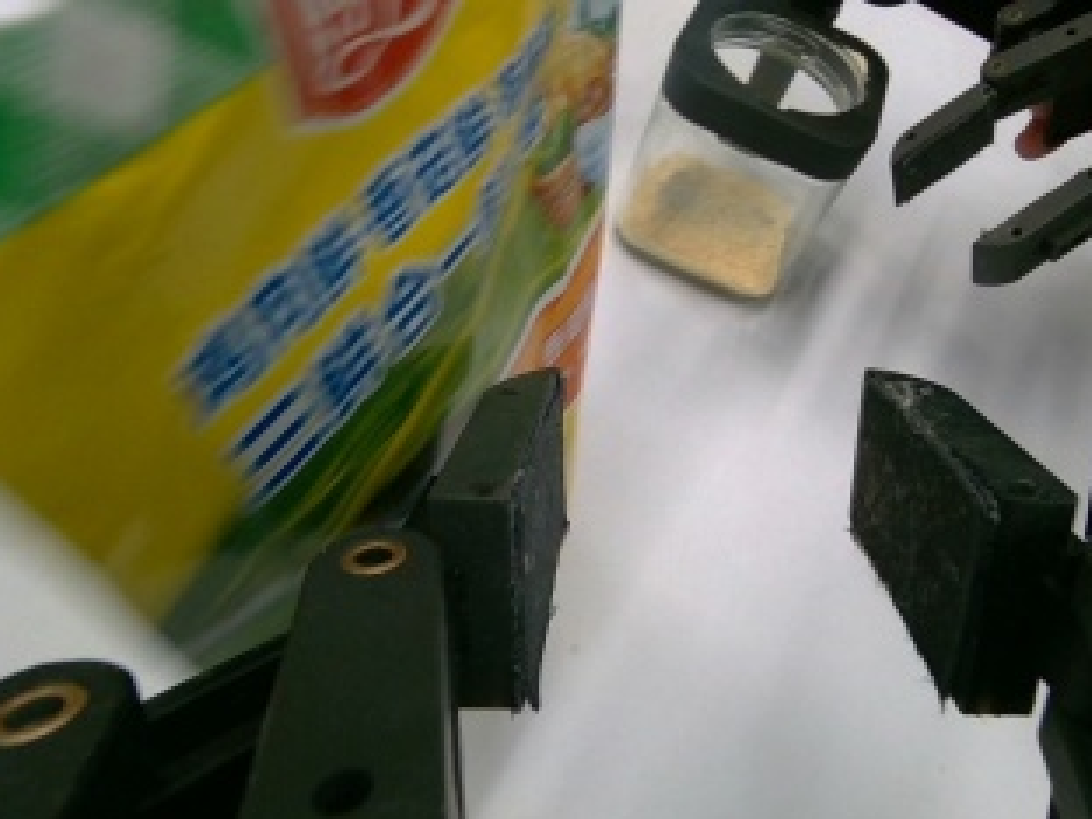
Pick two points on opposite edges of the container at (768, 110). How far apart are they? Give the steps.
Actual size ≈ 6.9 cm
Edges: (654, 106), (843, 181)
Size in pixels = √((843 − 654)² + (181 − 106)²) = 203 px
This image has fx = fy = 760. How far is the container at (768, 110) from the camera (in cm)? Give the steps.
Distance from the camera = focal length × actual size / size in pixels = 760 × 6.9 / 203 = 25.8 cm
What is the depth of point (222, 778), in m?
0.063
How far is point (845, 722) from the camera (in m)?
0.225
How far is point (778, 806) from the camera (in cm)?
20.7
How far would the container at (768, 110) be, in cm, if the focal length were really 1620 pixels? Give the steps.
Distance from the camera = focal length × actual size / size in pixels = 1620 × 6.9 / 203 = 55.1 cm
